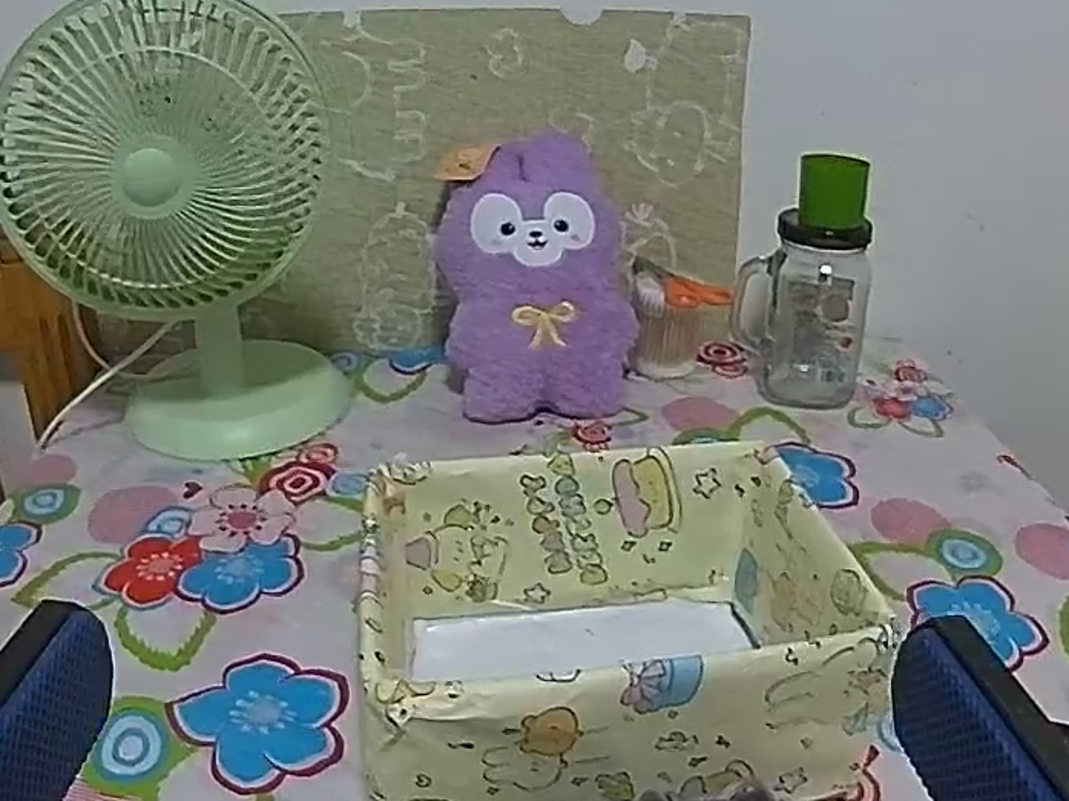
Does a tool sliding straight from the green desk fan to the purple plush toy move toward the image's right edge? Answer: Yes
If this image were shown on a transparent display and viewed from its front, is the green desk fan to the right or left of the purple plush toy? Answer: Left
